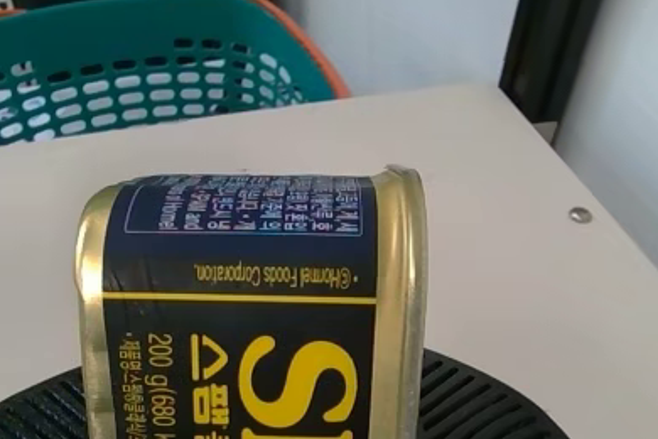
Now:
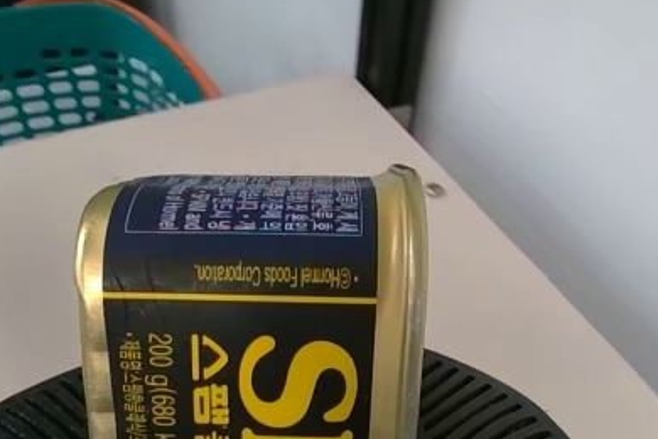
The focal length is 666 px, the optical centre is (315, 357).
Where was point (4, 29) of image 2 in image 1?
[140, 15]
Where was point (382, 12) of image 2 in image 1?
[538, 16]
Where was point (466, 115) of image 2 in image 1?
[621, 136]
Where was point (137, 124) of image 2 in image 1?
[261, 117]
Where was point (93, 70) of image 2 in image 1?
[222, 62]
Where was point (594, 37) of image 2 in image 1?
out of view
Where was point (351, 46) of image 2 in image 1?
[496, 53]
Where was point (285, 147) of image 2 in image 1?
[416, 154]
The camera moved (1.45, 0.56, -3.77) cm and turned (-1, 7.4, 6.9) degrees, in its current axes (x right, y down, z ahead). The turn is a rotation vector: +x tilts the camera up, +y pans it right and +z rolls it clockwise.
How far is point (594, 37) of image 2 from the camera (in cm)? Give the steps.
Same point in image 1: out of view, so can't triangulate
Depth by eye ≈ 39.0 cm
